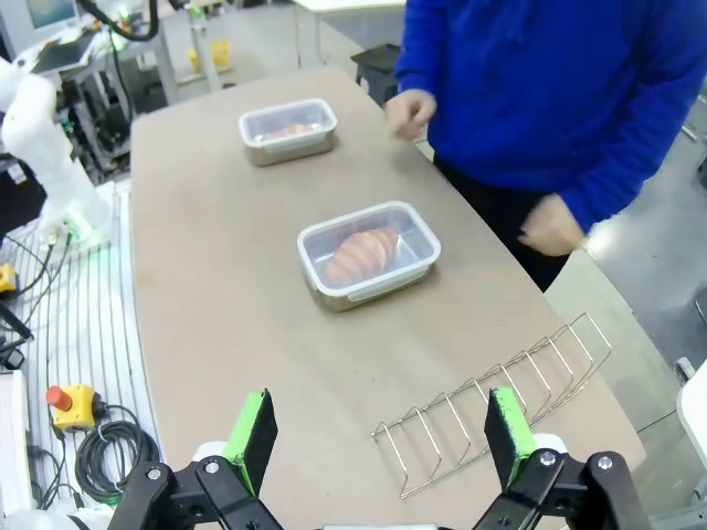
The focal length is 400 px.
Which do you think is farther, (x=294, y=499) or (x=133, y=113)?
(x=133, y=113)

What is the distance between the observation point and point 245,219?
0.69 meters

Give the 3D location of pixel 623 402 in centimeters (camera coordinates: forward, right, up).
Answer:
(131.2, 109.6, -52.0)

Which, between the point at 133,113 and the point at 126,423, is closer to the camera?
the point at 126,423

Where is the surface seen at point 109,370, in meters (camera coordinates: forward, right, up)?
(0.658, -0.470, -0.185)

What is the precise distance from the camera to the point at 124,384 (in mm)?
641

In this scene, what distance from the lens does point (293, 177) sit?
29.48 inches

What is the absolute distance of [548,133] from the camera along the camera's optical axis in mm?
537

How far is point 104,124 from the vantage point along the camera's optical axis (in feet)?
6.75

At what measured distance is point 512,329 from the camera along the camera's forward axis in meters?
0.55

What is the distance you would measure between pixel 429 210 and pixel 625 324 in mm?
1438

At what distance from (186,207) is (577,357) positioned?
0.72 meters

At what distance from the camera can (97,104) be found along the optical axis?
2112mm

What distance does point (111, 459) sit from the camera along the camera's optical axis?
21.39 inches

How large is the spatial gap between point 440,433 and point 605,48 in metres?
0.56

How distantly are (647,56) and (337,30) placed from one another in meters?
3.77

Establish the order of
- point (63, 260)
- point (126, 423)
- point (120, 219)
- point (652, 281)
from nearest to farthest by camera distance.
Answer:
point (126, 423), point (63, 260), point (120, 219), point (652, 281)

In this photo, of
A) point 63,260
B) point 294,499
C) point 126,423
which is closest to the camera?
point 294,499

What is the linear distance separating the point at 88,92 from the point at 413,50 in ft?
8.05

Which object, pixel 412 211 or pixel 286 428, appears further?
pixel 412 211

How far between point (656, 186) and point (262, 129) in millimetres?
2665

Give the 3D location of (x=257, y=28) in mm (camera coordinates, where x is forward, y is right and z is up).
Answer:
(3487, -984, 2525)

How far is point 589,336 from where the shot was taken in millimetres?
1501
